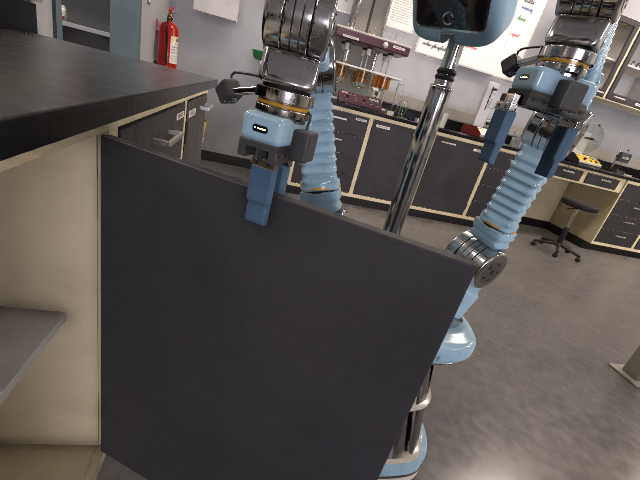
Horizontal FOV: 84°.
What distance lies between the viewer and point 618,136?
170.35 inches

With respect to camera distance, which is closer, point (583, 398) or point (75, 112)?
point (75, 112)

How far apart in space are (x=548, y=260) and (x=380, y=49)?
2502 mm

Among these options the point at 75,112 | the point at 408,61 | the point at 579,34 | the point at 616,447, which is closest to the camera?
the point at 75,112

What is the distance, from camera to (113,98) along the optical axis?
439 millimetres

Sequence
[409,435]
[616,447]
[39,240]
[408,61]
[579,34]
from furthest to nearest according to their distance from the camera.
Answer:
[408,61] > [616,447] > [409,435] > [39,240] > [579,34]

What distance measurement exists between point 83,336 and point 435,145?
3.199m

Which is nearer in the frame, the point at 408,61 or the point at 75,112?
the point at 75,112

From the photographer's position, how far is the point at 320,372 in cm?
50.6

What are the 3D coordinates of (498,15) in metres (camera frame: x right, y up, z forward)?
(0.329, 0.414, 0.653)

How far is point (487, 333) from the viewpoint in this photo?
188.8 centimetres

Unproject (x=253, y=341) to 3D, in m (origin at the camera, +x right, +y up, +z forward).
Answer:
(-0.100, -0.152, 0.531)

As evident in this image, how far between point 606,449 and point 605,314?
1544 millimetres

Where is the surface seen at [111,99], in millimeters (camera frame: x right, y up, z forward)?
(-254, 171, 432)

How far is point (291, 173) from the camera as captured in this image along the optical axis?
3188 mm

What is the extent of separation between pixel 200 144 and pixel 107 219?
3.517ft

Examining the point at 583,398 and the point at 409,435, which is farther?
the point at 583,398

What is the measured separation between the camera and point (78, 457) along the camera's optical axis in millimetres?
755

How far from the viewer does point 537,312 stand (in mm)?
2275

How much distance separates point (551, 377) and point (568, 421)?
0.274 metres

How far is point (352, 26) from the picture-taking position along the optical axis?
10.429 feet

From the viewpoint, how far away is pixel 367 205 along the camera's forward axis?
3529 millimetres

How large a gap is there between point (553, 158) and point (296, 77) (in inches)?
15.95
